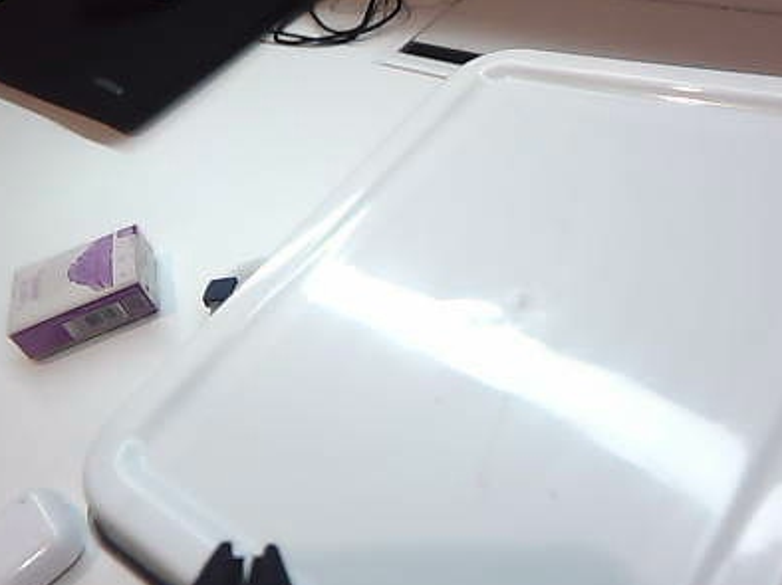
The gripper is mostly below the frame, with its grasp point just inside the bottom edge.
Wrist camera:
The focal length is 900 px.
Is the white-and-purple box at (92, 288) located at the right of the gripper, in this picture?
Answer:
no
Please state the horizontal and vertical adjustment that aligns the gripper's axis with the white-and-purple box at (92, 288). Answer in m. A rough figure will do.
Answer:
left: 0.12, down: 0.19
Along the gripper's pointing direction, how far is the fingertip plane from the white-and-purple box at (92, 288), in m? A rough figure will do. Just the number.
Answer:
0.32
